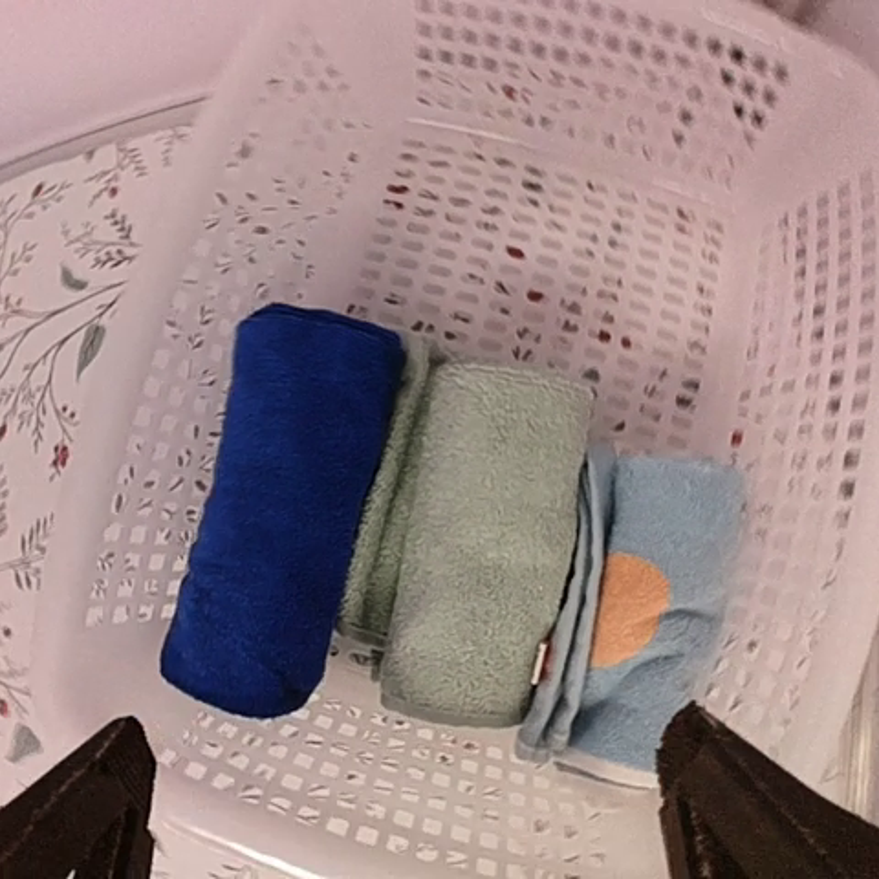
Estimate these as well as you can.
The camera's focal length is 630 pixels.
What's the camera's distance to the light-blue towel @ (678,508) (m)?
Answer:
0.212
How far must I translate sideways so my jaws align with the light-blue towel @ (678,508) (m)?
Answer:
right 0.101
